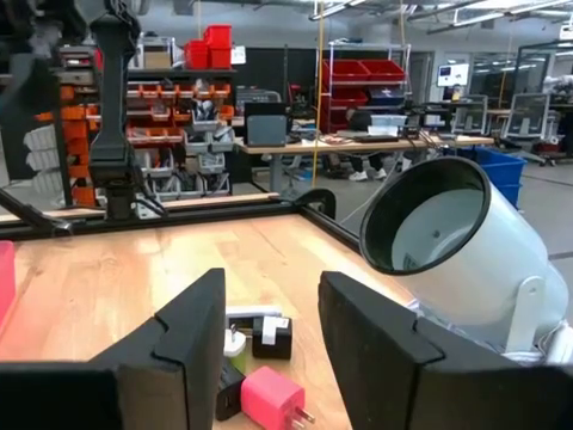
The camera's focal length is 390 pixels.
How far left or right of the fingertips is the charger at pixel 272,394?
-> 0.7 inches right
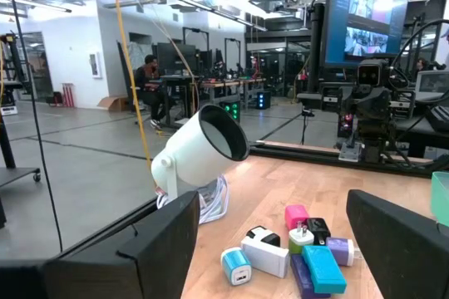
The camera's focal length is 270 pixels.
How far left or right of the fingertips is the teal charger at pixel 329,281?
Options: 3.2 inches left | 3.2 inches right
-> 3.2 inches right
